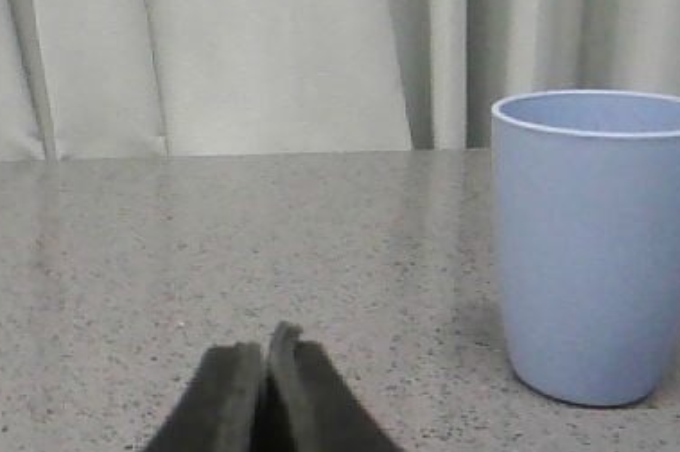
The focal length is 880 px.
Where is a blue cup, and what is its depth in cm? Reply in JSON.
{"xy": [605, 174], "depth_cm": 28.7}
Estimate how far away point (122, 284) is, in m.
0.45
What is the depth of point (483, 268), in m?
0.46
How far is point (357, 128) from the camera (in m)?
0.68
